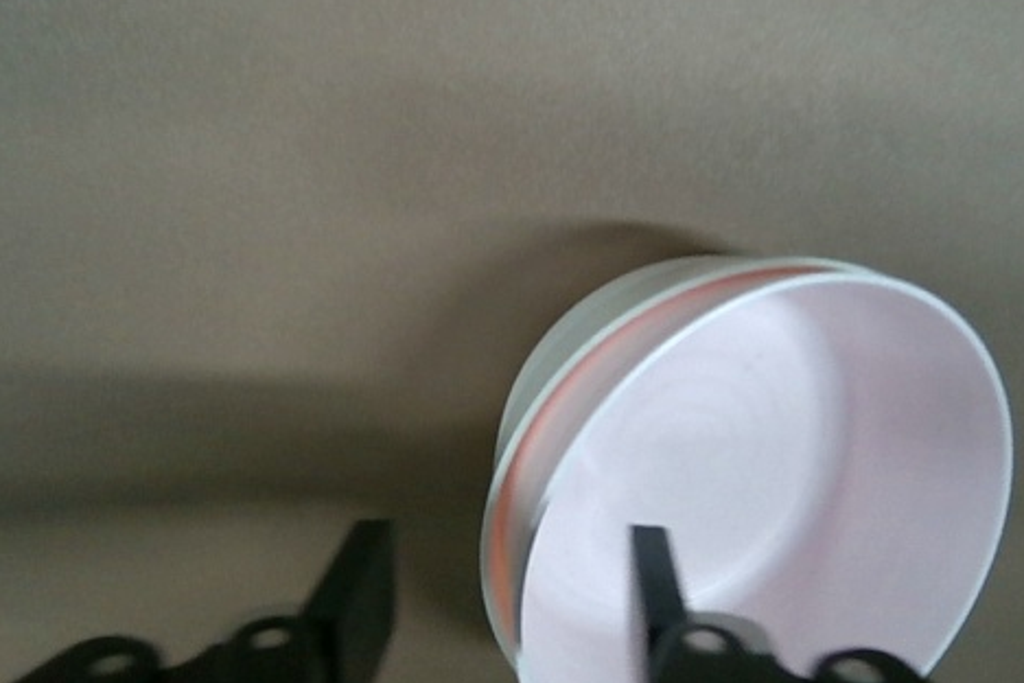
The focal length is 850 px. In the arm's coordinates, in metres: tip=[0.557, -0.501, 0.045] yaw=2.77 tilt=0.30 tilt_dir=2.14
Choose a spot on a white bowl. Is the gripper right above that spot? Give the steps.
White bowl: pixel (508, 458)
Spot straight below the gripper: (509, 603)
Offset right in the picture ≈ 0.002 m
Offset up in the picture ≈ 0.028 m
Picture right, in the arm's axes = (cos(yaw), sin(yaw)) = (cos(2.77), sin(2.77)) = (-0.932, 0.363)
Picture up, in the arm's axes = (-sin(yaw), cos(yaw)) = (-0.363, -0.932)
Move = offset right * picture right + offset up * picture up = 0.002 * (-0.932, 0.363) + 0.028 * (-0.363, -0.932) = (-0.012, -0.025) m
New position = tip + move = (0.557, -0.501) + (-0.012, -0.025) = (0.545, -0.526) m
Length of the move = sqrt((-0.012)^2 + (-0.025)^2) = 0.028 m
Lined up (within 0.02 m)? 0.028 >= 0.02, so no
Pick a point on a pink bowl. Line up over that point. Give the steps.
Pink bowl: pixel (797, 449)
Spot straight below the gripper: (509, 603)
Offset right in the picture ≈ 0.079 m
Offset up in the picture ≈ 0.006 m
Picture right, in the arm's axes = (cos(yaw), sin(yaw)) = (cos(2.77), sin(2.77)) = (-0.932, 0.363)
Picture up, in the arm's axes = (-sin(yaw), cos(yaw)) = (-0.363, -0.932)
Move = offset right * picture right + offset up * picture up = 0.079 * (-0.932, 0.363) + 0.006 * (-0.363, -0.932) = (-0.076, 0.023) m
New position = tip + move = (0.557, -0.501) + (-0.076, 0.023) = (0.481, -0.478) m
Length of the move = sqrt((-0.076)^2 + 0.023^2) = 0.079 m
Lined up before moving (within 0.02 m)? 0.079 >= 0.02, so no
